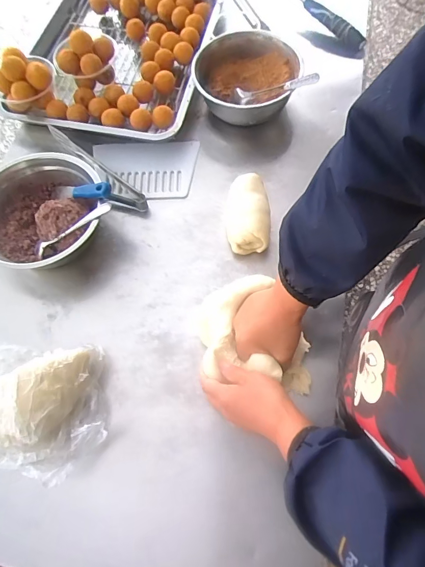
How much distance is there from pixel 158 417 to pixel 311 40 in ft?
2.55

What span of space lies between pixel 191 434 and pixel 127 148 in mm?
489

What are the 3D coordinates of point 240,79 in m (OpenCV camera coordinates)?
(0.049, -0.362, 0.665)

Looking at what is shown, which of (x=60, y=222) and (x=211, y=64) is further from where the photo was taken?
(x=211, y=64)

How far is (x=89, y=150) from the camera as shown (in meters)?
0.70

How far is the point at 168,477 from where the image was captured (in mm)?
452

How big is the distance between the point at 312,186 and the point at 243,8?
1.777 feet

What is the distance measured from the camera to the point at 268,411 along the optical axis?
0.37m

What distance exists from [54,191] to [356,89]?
572mm

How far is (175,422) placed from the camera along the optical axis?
0.47 m

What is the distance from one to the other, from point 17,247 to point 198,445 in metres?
0.38

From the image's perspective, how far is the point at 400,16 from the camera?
202.9 centimetres

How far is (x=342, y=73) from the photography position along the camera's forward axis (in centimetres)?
71.7

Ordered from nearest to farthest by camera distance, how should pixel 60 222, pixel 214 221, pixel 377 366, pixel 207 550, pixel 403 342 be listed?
pixel 403 342 < pixel 377 366 < pixel 207 550 < pixel 60 222 < pixel 214 221

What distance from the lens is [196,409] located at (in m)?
0.48

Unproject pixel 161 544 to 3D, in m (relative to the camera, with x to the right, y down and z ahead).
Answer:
(-0.058, 0.297, 0.426)

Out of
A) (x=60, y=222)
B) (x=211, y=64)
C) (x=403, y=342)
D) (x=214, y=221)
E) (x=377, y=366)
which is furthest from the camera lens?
(x=211, y=64)

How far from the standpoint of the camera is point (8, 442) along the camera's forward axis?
1.356 feet

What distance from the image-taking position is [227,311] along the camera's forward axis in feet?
1.57

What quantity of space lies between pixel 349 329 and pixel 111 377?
0.31 meters

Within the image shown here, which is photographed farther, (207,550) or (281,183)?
(281,183)

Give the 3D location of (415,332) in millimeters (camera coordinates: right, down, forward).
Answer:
(115, 28, 212)
